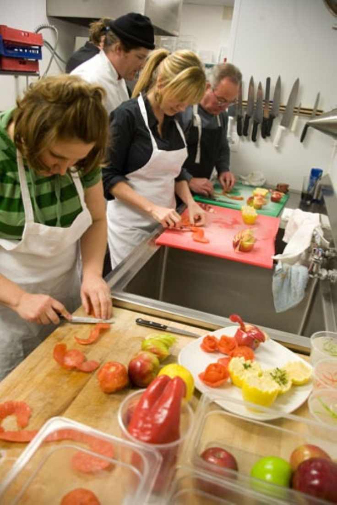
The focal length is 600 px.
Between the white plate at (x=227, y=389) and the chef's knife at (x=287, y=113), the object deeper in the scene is the chef's knife.
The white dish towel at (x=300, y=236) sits 1.86 m from the camera.
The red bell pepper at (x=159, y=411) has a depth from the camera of 0.95 m.
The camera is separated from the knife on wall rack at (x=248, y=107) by 2.79 m.
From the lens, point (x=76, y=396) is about 1.16 m away.
